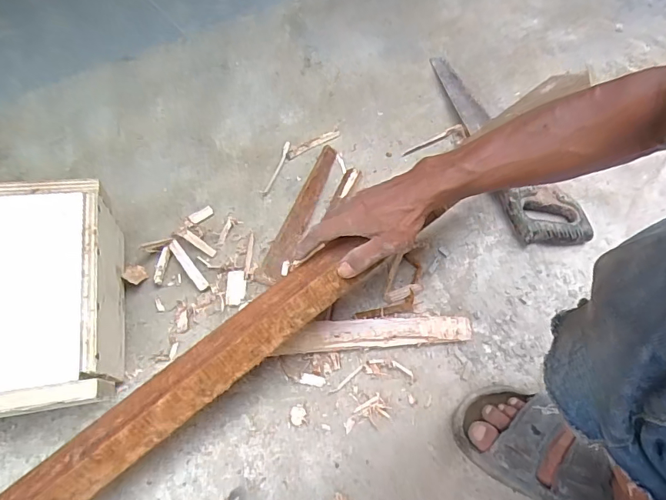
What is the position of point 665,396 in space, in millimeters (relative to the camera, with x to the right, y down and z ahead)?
(159, 70, 212)

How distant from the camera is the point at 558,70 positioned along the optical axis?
0.95 metres

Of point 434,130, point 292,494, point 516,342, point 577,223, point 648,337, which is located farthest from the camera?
point 434,130

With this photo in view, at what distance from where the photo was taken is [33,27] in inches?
30.34

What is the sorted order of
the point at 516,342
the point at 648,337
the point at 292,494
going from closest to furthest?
1. the point at 648,337
2. the point at 292,494
3. the point at 516,342

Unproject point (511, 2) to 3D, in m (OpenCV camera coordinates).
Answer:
(0.408, -0.566, 1.014)

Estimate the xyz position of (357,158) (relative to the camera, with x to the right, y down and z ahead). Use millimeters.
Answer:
(43, -157, 758)

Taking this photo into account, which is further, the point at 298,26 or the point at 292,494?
the point at 298,26

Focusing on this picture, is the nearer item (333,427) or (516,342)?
(333,427)

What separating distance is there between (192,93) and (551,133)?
0.57 meters

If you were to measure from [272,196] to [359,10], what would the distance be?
18.60 inches

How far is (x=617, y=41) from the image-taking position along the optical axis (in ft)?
3.40

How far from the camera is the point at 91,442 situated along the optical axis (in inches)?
15.79

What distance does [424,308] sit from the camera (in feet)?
2.04

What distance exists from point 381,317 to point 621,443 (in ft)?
1.16

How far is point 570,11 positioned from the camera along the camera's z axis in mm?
1027

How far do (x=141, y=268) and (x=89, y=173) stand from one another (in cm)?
17.3

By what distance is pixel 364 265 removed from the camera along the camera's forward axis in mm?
442

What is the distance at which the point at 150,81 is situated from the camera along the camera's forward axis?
28.52 inches

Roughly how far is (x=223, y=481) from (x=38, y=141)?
1.786 feet

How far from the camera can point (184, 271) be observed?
2.050 feet

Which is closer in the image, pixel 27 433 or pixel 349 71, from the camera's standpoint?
pixel 27 433

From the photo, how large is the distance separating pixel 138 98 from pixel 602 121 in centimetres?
65.0
